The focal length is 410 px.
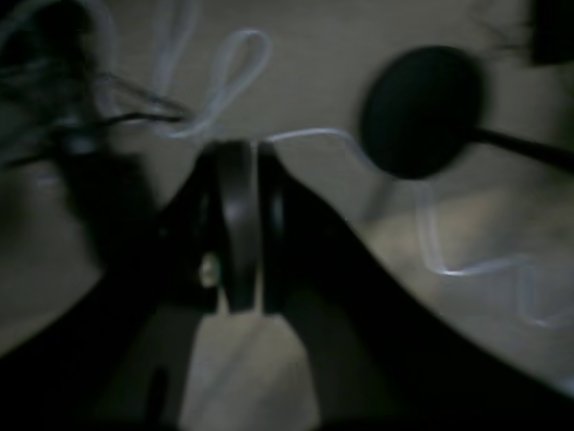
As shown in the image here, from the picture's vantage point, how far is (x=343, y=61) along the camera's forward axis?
0.794ft

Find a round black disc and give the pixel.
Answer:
(421,110)

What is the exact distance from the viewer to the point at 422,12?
0.803 ft

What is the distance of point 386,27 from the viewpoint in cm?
24.2

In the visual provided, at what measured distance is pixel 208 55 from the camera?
217 millimetres

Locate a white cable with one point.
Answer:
[213,77]

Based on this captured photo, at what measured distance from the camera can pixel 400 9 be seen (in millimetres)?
240

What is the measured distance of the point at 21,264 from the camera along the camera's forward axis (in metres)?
0.23
